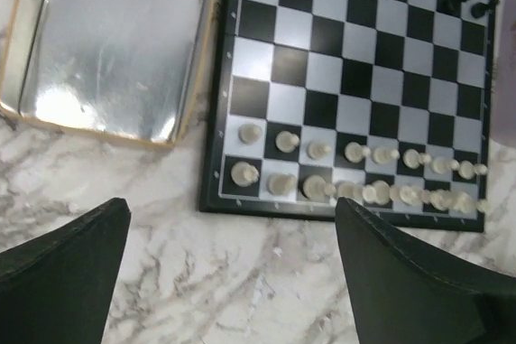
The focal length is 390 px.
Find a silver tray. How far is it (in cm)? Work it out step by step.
Pixel: (109, 49)
Edge pixels: (11, 16), (212, 44)
Size in the image = sqrt((212 - 11)^2 + (44 - 16)^2) = 203 px
Actual size: about 15.0 cm
Distance from the camera = focal length * actual size / size in the image = 390 * 15.0 / 203 = 28.8 cm
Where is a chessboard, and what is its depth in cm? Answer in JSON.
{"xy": [351, 112], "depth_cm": 34.0}
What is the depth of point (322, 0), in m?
0.34
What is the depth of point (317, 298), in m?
0.34
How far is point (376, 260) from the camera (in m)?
0.10
